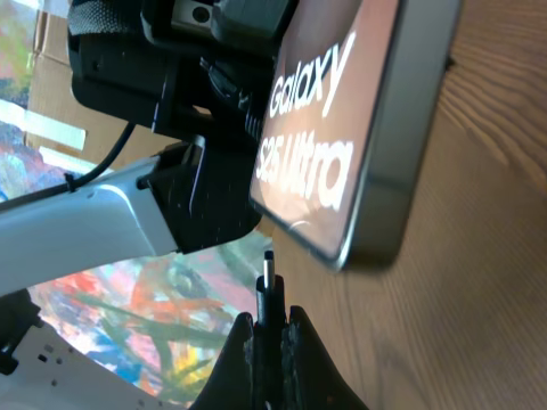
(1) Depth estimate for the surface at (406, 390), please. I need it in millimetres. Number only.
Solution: 339
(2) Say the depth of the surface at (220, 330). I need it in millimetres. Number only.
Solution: 1105
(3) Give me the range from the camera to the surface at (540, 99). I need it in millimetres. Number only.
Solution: 318
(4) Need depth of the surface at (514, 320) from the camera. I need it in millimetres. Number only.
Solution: 270
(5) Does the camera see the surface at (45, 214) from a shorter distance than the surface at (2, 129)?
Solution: yep
